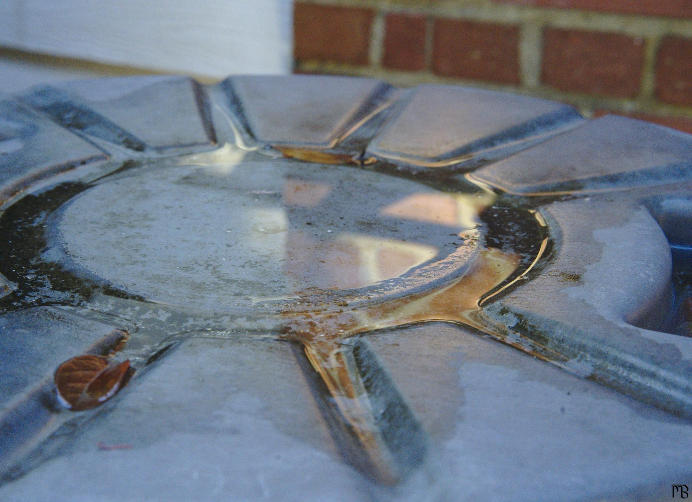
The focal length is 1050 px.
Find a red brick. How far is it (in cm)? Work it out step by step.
Position in the image: (592, 62)
Edges: (543, 54), (640, 69)
Apparent size = sqrt((640 - 543)**2 + (69 - 54)**2) = 98 px
True size ~ 19.5 cm
Depth = focal length * true size / apparent size = 1050 * 19.5 / 98 = 208.9 cm
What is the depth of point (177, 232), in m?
1.024
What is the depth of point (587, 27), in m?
2.043
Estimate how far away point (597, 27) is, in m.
2.031
